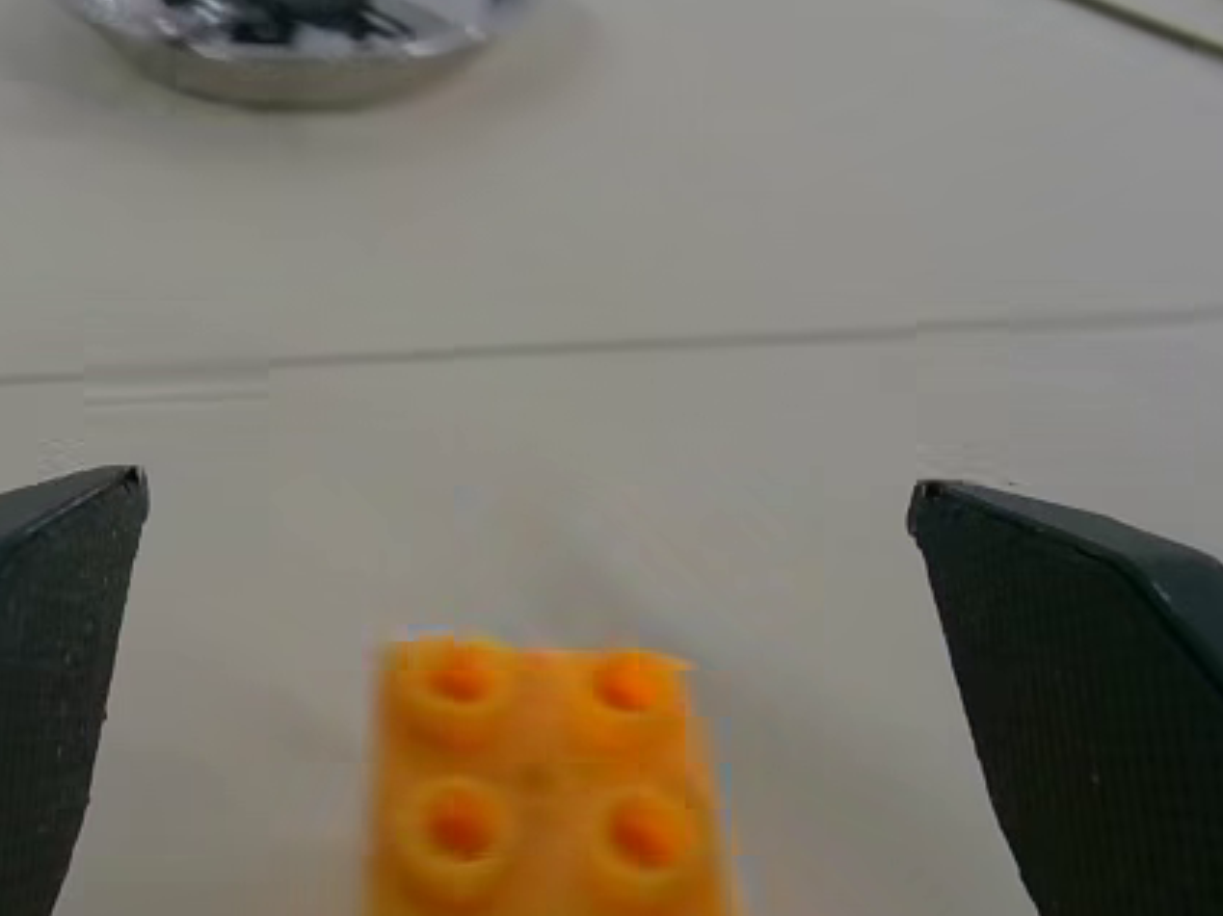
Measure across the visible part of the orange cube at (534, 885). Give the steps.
Real size: about 3.5 cm
Endpoints: (369, 874), (732, 900)
Apparent size = sqrt((732 - 369)^2 + (900 - 874)^2) = 364 px
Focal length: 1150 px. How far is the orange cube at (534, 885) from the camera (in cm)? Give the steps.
Distance from the camera = focal length * real size / apparent size = 1150 * 3.5 / 364 = 11.1 cm
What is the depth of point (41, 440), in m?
0.203
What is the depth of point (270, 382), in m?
0.220
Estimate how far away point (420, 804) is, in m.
0.114
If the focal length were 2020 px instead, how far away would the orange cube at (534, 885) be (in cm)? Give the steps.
Distance from the camera = focal length * real size / apparent size = 2020 * 3.5 / 364 = 19.4 cm
